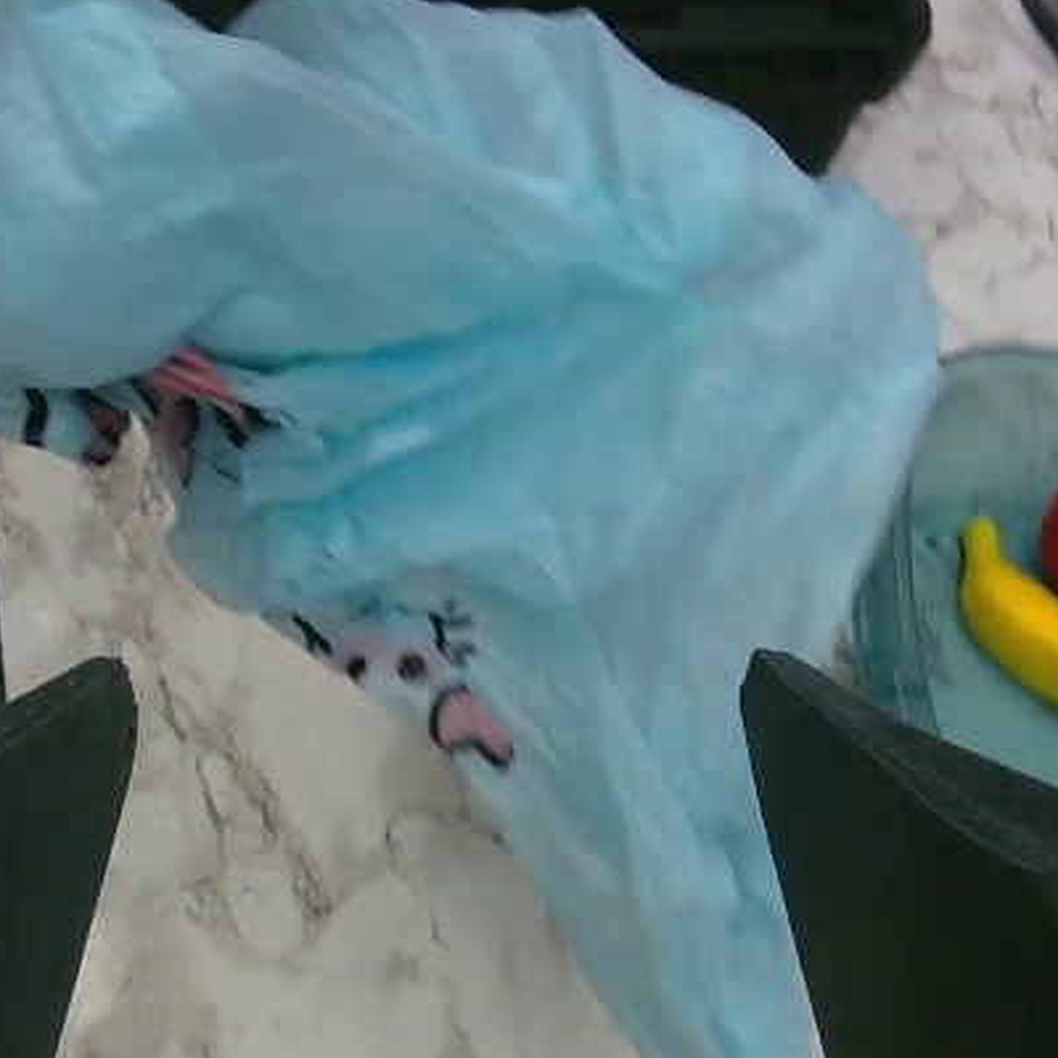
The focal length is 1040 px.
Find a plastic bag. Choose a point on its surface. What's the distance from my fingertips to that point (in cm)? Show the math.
Where the fingertips would meet: pixel (435, 680), depth ≈ 14.9 cm
Plastic bag: pixel (532, 390), depth ≈ 21.6 cm
Ahead = object depth - fingertip depth = 21.6 - 14.9 = 6.7 cm
Right of the fingertips ≈ 1.7 cm
Down from the fingertips ≈ -5.1 cm
Straight-line distance = √(ahead² + right² + down²) = √(6.7² + 1.7² + (-5.1)²) = 8.6 cm
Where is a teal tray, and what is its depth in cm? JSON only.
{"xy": [1027, 419], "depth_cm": 55.8}
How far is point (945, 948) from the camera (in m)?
0.087
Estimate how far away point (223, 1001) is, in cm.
40.3
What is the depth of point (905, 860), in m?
0.094
